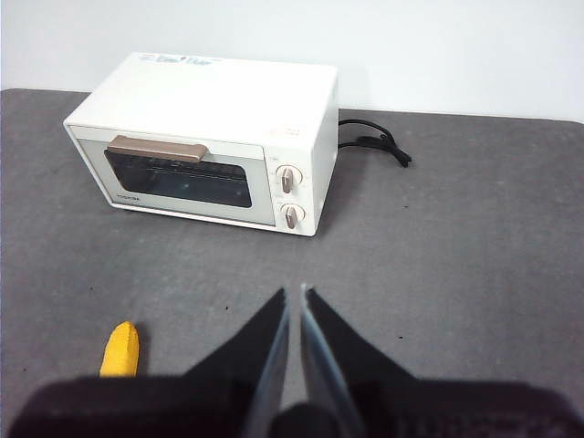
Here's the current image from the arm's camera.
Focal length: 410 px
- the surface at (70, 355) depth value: 0.562m
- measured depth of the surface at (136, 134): 0.565m
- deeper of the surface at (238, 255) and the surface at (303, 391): the surface at (238, 255)
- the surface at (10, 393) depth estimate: 0.529m
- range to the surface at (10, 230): 0.719m
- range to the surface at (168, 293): 0.621m
